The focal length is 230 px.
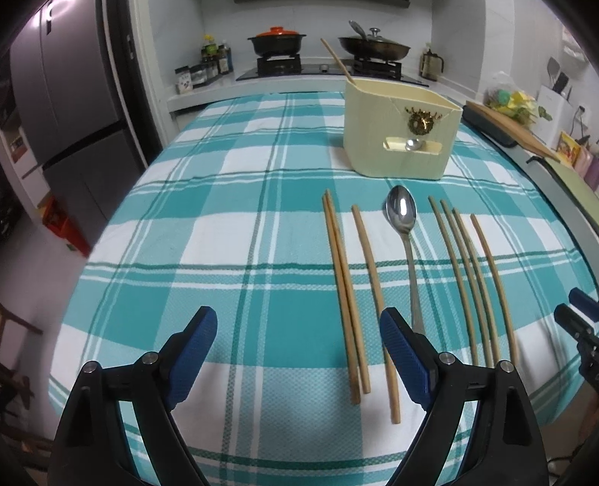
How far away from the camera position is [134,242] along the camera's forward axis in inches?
9.93

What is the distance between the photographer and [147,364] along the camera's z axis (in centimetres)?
6.4

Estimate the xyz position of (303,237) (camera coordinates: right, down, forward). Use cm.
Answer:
(0.4, -0.6, 24.6)

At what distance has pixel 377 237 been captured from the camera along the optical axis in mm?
241

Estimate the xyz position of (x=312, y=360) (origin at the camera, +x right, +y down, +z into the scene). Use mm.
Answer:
(10, 89, 162)

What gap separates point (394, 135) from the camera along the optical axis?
0.871 ft

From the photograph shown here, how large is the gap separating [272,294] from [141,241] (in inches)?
7.58

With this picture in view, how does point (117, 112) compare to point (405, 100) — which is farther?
point (117, 112)

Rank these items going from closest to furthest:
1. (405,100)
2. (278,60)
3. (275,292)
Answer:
1. (275,292)
2. (405,100)
3. (278,60)

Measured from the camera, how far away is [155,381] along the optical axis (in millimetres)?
59

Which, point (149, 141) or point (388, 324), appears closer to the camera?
point (388, 324)

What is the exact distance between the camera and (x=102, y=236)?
0.867 ft

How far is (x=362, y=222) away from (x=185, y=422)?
26.0 centimetres

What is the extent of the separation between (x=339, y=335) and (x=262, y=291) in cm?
7.8

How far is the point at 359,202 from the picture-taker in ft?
0.93

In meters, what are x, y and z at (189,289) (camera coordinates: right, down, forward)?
(-0.106, 0.044, 0.207)

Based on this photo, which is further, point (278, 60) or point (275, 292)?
point (278, 60)

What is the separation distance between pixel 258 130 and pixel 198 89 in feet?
1.67

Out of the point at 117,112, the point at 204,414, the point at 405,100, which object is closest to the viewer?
the point at 204,414

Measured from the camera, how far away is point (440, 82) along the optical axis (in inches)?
33.67

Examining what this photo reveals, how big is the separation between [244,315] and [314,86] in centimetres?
74.0

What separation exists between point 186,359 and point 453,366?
0.10 metres

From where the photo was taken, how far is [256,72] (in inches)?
30.25
